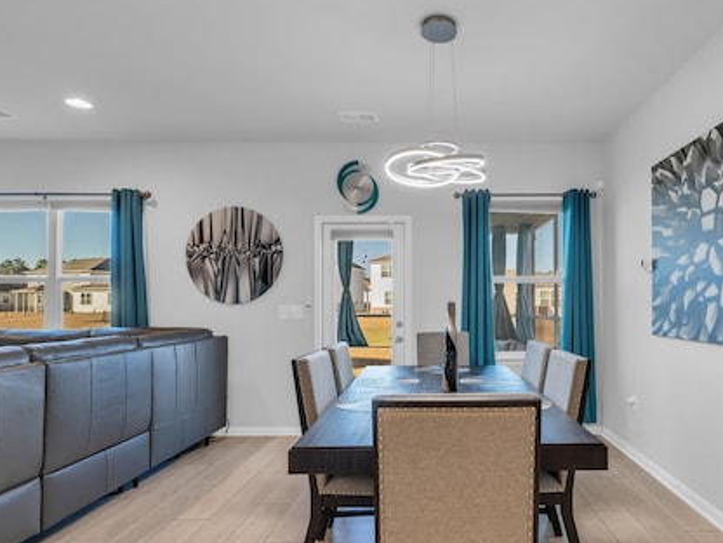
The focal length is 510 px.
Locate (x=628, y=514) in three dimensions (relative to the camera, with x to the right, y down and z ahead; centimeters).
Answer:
(144, 131, 249)

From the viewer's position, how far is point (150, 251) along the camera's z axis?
4854 mm

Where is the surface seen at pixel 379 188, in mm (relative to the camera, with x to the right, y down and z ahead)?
(187, -722, 4609)

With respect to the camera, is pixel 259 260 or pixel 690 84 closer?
pixel 690 84

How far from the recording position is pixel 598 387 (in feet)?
13.6

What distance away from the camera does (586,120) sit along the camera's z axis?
3.88 m

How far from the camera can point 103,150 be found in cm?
496

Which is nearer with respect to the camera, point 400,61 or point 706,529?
point 706,529

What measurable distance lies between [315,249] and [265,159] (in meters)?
0.93

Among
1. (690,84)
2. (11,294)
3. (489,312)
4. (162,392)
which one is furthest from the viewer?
(11,294)

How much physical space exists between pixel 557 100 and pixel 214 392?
11.6 feet

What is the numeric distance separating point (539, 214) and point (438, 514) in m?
3.73

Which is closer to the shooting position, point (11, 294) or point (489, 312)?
point (489, 312)

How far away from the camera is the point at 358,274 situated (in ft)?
15.6

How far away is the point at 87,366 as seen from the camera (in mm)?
2904

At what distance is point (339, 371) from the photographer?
2.92 meters

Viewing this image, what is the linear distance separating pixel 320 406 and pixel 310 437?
2.08ft

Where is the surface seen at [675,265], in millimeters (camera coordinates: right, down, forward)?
(1911, -40, 2864)

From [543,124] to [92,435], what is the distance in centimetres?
370

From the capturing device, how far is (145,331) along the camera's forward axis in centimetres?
447

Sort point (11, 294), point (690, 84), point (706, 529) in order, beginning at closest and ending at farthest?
point (706, 529) → point (690, 84) → point (11, 294)

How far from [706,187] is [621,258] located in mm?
1418

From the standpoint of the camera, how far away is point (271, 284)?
4.68 m
